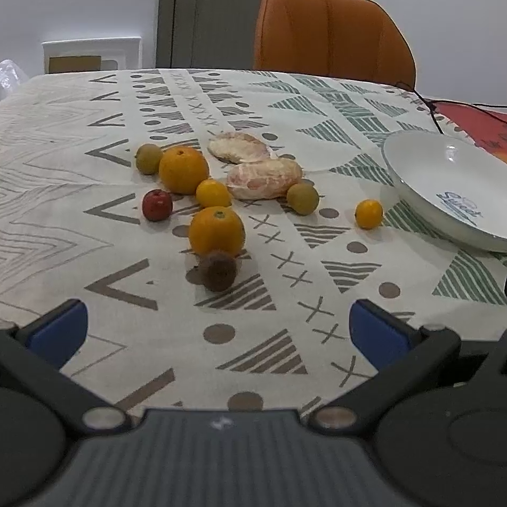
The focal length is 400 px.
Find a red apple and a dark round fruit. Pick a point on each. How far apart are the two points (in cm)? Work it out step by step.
Red apple: at (157, 204), depth ≈ 29.1 cm
Dark round fruit: at (219, 271), depth ≈ 23.8 cm
Gap in the image plane ≈ 6.2 cm
Depth gap = 29.1 − 23.8 = 5.3 cm
Total distance = √(gap in the image plane² + depth gap²) = √(6.2² + 5.3²) = 8.2 cm
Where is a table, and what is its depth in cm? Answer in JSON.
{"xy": [22, 193], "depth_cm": 30.5}
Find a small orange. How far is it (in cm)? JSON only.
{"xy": [369, 214], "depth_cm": 30.6}
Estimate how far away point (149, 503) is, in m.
0.041
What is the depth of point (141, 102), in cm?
48.4
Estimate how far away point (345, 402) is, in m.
0.063
